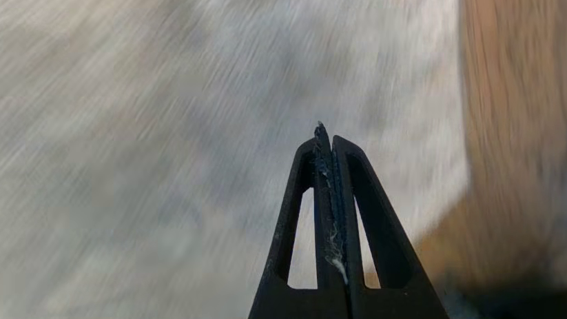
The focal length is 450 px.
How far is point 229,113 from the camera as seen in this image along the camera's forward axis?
0.300 meters

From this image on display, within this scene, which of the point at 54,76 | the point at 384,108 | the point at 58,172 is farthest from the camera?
the point at 384,108

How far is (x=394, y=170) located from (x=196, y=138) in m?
0.176

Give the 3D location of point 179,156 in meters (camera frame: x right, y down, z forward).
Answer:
(-0.070, -0.002, 0.302)

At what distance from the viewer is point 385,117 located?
1.153 feet

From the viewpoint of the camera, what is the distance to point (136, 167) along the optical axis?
29.3 centimetres

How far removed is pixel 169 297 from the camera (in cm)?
36.0

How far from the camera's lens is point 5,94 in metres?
0.241

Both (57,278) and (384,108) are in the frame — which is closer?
(57,278)

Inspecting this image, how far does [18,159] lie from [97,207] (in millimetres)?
57

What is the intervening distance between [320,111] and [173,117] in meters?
0.105

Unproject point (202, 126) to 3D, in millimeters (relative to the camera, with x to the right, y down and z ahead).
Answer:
(-53, -22, 298)

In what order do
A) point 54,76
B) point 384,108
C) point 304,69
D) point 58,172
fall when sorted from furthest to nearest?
point 384,108 → point 304,69 → point 58,172 → point 54,76

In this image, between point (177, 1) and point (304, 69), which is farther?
point (304, 69)

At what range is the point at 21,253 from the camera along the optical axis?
0.290 meters

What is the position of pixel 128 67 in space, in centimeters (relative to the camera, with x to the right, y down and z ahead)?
(-8.9, -5.3, 26.0)

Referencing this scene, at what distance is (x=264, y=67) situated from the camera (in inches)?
11.57

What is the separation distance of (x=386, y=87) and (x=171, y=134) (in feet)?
0.530

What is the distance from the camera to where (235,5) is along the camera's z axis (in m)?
0.267

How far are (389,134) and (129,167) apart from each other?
20.0cm

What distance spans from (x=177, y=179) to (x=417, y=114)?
0.646 ft

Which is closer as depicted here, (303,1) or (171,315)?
(303,1)

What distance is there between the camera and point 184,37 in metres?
0.265
